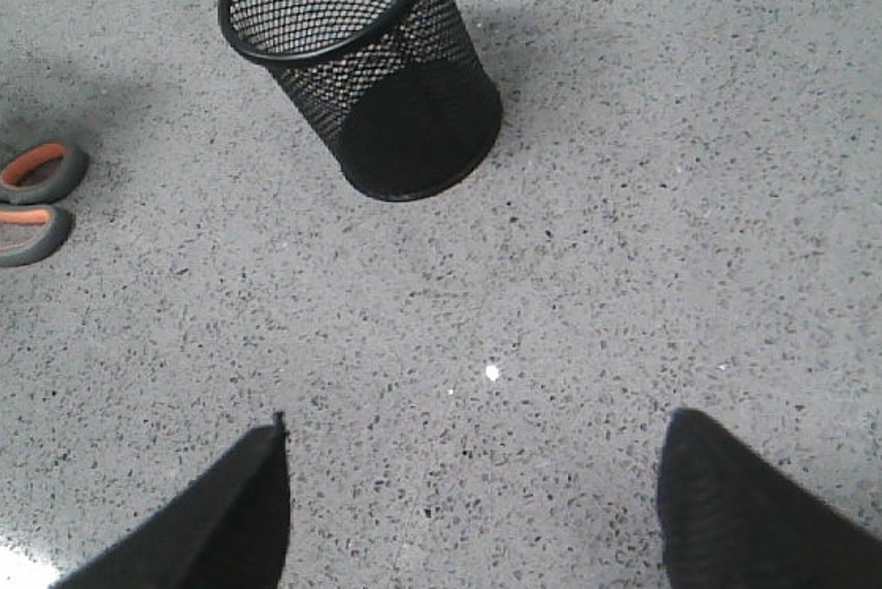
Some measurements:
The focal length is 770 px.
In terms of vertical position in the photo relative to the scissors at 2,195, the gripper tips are further down.
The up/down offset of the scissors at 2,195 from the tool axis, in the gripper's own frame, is 4.2 cm down.
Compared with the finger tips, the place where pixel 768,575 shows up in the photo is lower.
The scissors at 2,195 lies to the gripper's left.
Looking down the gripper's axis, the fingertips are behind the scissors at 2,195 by 31.3 cm.
